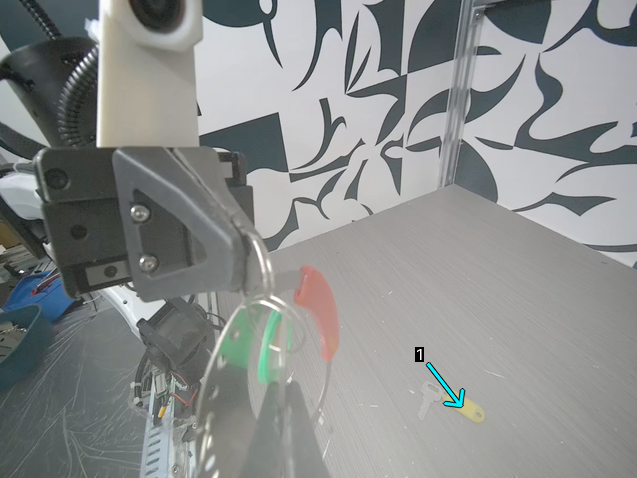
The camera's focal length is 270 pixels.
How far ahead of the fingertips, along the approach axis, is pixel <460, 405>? about 15.8 cm
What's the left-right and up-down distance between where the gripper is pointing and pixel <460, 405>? 23.7 cm to the right, 25.0 cm down
